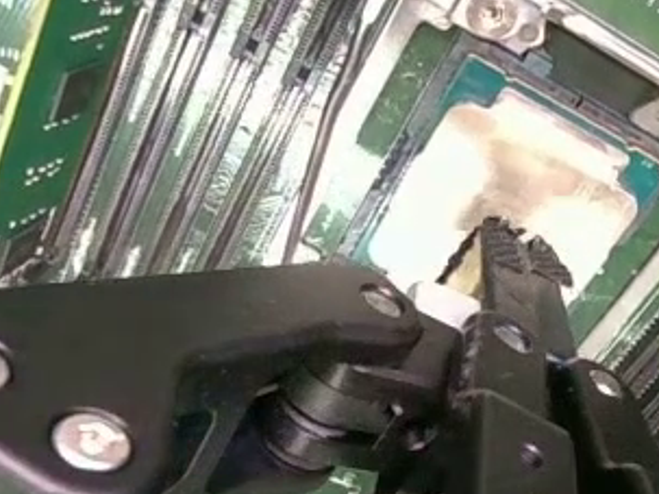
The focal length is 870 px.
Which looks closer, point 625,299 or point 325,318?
point 325,318

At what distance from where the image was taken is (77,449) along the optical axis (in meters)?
0.069

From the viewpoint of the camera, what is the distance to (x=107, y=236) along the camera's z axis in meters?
0.186

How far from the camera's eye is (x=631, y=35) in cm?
15.5

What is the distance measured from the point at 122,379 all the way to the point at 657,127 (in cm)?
12.0

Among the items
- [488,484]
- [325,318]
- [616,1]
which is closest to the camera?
[488,484]

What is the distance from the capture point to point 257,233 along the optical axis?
18.3 centimetres

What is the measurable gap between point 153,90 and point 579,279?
9.0 cm

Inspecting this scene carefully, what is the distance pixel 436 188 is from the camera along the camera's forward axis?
6.53 inches

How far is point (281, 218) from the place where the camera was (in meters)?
0.181

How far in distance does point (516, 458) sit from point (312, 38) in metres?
0.098

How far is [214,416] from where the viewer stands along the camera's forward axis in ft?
0.316

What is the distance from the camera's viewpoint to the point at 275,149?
0.173 meters

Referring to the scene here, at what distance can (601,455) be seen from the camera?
0.334 feet

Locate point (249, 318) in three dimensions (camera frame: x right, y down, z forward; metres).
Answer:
(-0.009, 0.008, 0.097)

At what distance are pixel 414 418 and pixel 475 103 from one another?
0.231 ft

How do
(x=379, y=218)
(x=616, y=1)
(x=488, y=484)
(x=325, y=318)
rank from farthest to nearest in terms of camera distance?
(x=379, y=218)
(x=616, y=1)
(x=325, y=318)
(x=488, y=484)

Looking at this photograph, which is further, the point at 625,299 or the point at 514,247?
the point at 625,299

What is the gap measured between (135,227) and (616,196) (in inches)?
3.81

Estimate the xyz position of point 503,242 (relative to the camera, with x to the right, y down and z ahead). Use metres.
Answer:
(0.031, -0.001, 0.154)

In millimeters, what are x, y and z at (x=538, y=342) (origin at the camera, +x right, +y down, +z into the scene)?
(31, 14, 124)

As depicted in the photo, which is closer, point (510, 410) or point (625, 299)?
point (510, 410)

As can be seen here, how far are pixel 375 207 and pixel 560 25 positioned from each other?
0.050 meters
